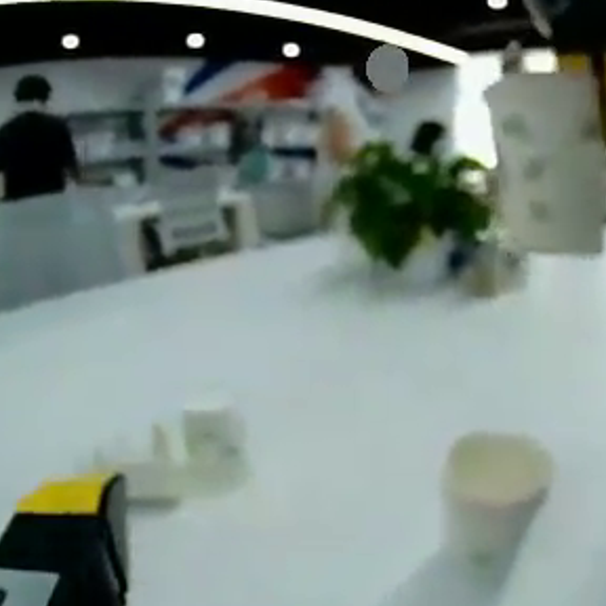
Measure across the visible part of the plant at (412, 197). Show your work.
Physical size ~ 22.7 cm
Opposite edges: (400, 267), (420, 157)
Apparent size = sqrt((420 - 400)**2 + (267 - 157)**2) = 112 px
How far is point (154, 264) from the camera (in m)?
2.743
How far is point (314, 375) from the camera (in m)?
0.589
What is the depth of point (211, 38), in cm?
488.0
